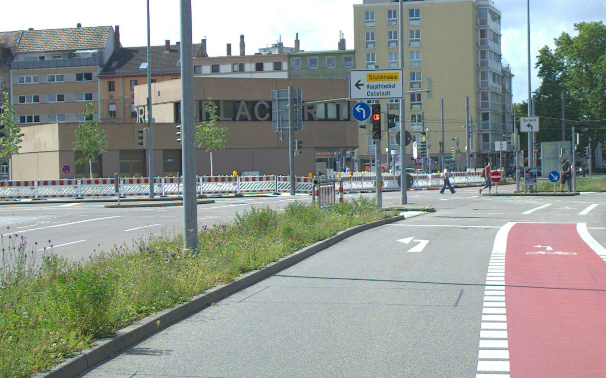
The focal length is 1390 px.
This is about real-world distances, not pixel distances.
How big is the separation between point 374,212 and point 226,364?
2395 centimetres

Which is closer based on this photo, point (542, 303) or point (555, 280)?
point (542, 303)

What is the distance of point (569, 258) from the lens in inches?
923

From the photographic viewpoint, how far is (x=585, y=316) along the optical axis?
576 inches

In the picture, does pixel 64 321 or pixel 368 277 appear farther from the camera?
pixel 368 277

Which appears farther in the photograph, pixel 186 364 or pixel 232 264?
pixel 232 264

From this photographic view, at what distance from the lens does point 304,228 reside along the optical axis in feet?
85.0

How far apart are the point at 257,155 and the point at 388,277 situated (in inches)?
2396

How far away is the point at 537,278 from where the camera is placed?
19.2 metres

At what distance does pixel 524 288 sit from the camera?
702 inches

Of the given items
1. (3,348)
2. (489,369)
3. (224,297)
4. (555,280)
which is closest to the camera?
(3,348)

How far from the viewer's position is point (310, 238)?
25.4m

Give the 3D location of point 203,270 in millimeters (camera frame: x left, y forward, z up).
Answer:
(1174, 16526, -961)

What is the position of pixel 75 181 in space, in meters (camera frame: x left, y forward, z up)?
(11.63, 70.97, 0.37)

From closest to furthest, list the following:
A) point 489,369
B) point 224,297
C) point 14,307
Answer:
point 489,369
point 14,307
point 224,297

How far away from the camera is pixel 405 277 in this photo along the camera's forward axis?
19.3m

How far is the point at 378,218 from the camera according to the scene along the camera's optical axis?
34.2m

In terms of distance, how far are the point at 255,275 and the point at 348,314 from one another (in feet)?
11.7

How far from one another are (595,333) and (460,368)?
2921mm

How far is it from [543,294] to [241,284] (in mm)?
3696

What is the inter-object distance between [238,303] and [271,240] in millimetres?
5545

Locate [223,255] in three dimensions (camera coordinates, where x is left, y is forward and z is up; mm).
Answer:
(1094, 19107, -910)

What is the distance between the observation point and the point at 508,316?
1465cm
